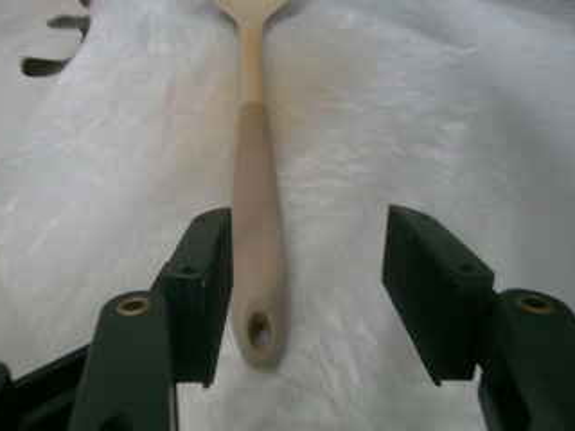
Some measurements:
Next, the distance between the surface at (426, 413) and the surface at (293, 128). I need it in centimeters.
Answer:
approx. 14.6 cm
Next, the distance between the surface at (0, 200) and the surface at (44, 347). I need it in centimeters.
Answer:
approx. 8.3 cm
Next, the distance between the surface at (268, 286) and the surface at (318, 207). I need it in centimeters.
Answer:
approx. 5.0 cm
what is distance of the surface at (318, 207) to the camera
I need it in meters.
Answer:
approx. 0.182 m
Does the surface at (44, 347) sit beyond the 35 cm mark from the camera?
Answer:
no
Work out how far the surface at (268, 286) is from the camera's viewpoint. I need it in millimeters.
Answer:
approx. 149 mm
